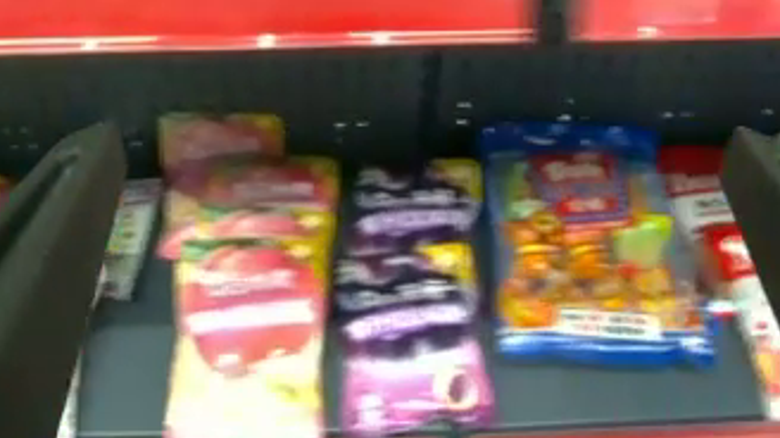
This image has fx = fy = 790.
Query: What's the depth to the candy packets at (395, 305)?
Result: 62.2 cm
Query: Jaw opening for the candy packets at (395, 305)?
Result: 11.6 cm
